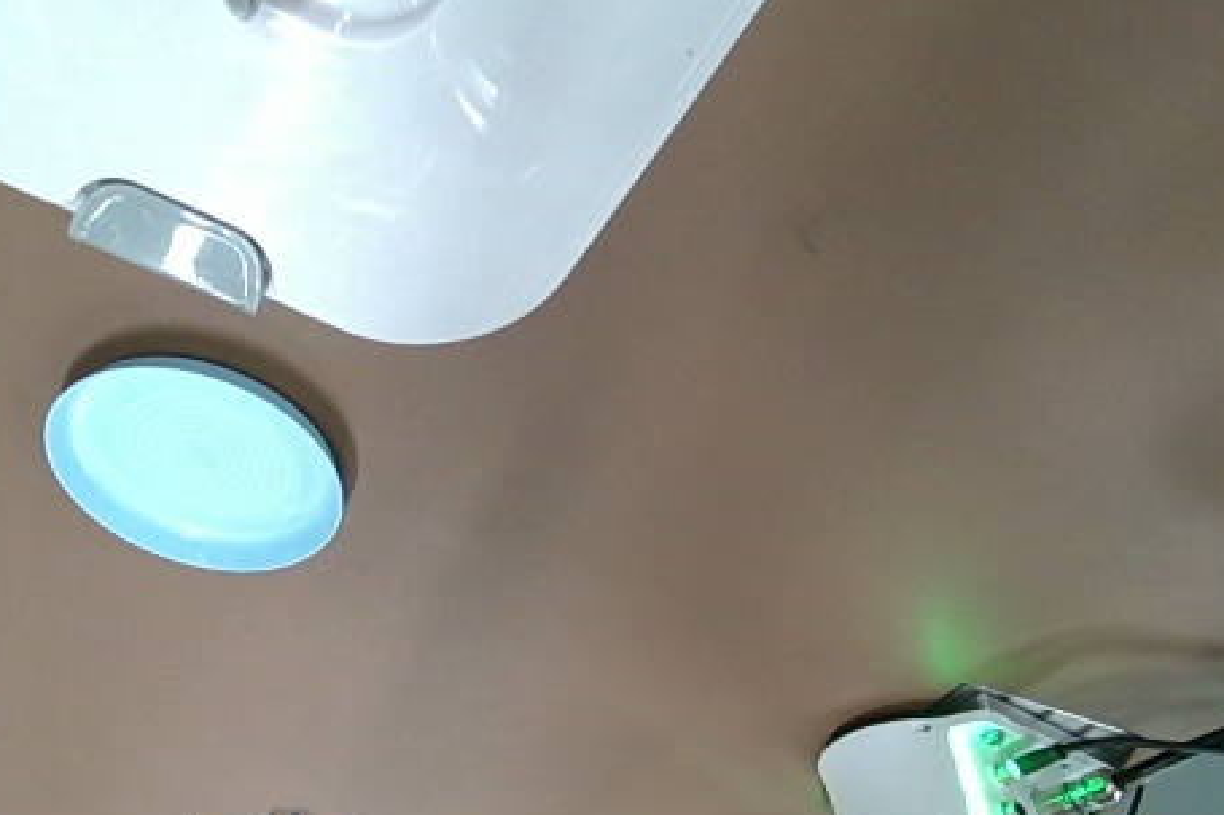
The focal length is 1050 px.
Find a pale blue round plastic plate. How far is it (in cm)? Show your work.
Location: (186, 455)
Edges: (49, 414), (342, 512)
Apparent size = √((342 - 49)² + (512 - 414)²) = 309 px
True size ≈ 19.1 cm
Distance from the camera = focal length × true size / apparent size = 1050 × 19.1 / 309 = 64.9 cm
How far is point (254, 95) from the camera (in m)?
0.31
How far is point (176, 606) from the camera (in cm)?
80.8
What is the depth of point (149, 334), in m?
0.59
